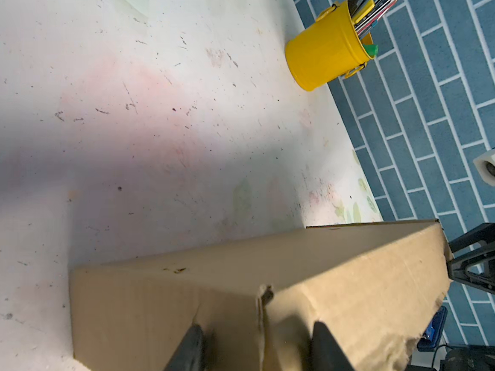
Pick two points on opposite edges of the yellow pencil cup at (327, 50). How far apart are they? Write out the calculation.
Actual span ≈ 10.2 cm
Opposite edges: (308, 27), (348, 76)
Apparent span = √((348 − 308)² + (76 − 27)²) = 63 px
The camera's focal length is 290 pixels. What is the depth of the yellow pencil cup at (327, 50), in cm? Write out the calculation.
Distance = focal length × actual span ÷ apparent span = 290 × 10.2 ÷ 63 = 47.0 cm
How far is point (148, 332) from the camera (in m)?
0.12
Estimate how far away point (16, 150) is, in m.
0.19
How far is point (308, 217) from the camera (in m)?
0.42
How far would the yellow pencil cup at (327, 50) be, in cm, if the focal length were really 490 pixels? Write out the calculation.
Distance = focal length × actual span ÷ apparent span = 490 × 10.2 ÷ 63 = 79.3 cm
